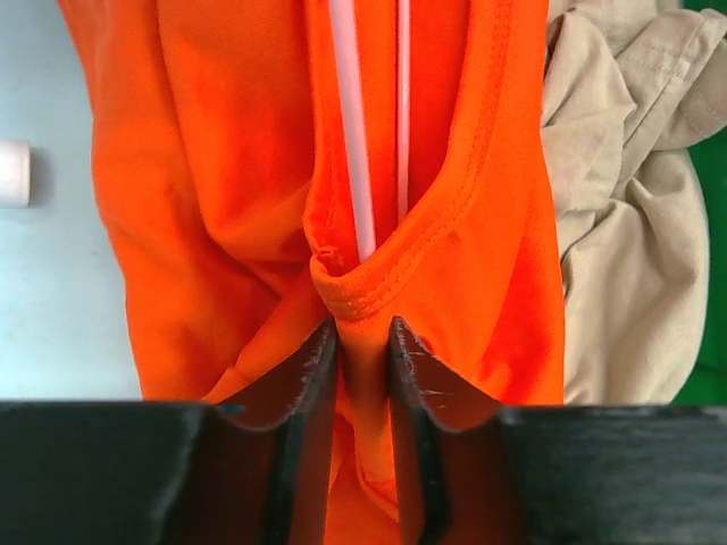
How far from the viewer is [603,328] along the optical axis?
0.202 m

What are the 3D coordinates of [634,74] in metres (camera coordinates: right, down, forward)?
(0.107, -0.081, 0.176)

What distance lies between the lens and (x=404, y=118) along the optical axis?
0.423ft

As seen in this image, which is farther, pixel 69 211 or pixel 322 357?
pixel 69 211

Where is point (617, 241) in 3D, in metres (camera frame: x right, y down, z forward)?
(0.111, -0.015, 0.196)

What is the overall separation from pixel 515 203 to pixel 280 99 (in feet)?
0.273

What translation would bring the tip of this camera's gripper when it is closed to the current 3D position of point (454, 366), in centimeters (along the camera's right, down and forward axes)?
(3.4, 1.5, 1.2)

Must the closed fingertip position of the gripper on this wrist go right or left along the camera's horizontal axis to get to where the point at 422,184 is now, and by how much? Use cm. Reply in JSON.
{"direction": "right", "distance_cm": 1.8}

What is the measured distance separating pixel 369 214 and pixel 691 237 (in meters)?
0.148

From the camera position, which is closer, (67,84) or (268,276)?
(268,276)

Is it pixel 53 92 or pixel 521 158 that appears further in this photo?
pixel 53 92

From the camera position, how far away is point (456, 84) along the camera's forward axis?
134 mm

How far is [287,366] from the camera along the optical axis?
100 millimetres

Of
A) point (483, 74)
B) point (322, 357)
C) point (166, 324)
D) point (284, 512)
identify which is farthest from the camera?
point (166, 324)

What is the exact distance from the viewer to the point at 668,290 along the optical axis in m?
0.187

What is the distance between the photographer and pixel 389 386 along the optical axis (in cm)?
12.8

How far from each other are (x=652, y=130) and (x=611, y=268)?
0.060m

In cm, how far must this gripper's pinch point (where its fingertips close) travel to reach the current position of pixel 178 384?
7.2

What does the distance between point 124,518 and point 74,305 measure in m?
0.232

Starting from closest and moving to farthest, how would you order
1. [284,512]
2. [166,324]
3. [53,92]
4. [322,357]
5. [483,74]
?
[284,512] < [322,357] < [483,74] < [166,324] < [53,92]

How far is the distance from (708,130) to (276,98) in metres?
0.168

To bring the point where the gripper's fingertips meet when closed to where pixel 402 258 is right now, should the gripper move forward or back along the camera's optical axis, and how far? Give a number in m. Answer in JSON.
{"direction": "back", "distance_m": 0.034}

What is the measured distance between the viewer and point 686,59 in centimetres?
17.1

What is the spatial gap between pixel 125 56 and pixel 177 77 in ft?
0.081

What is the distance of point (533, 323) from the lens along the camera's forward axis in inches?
6.79

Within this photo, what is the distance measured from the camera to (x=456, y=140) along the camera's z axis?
0.425 feet

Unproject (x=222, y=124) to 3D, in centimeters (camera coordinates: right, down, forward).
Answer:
(-4.7, -4.9, 14.3)
